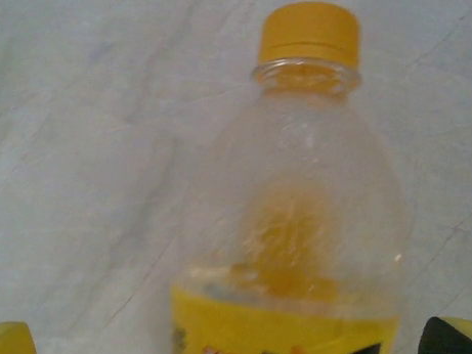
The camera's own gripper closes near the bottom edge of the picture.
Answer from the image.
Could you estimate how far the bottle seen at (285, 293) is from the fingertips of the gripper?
18 mm

